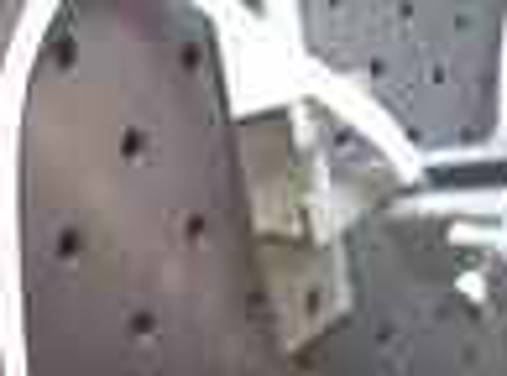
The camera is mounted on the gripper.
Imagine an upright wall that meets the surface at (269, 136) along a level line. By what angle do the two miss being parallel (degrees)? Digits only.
86
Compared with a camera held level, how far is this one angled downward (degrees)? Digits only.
57
